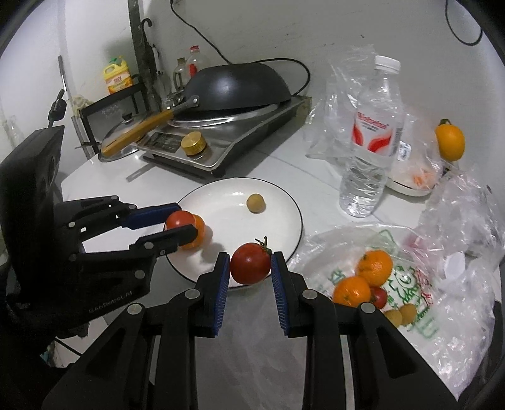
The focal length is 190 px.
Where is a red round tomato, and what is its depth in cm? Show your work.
Location: (249, 265)
Edges: (244, 244), (257, 282)
Size in the image = sqrt((257 - 244)**2 + (282 - 244)**2) = 40 px
True size ~ 2.6 cm
Depth = focal length * true size / size in the image = 190 * 2.6 / 40 = 12.3 cm
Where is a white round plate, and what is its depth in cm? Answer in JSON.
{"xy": [220, 201], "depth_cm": 29.5}
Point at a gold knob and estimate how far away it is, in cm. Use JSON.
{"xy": [193, 143], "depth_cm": 28.0}
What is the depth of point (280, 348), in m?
0.15
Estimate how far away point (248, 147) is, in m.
0.40
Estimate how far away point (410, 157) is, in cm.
24.8
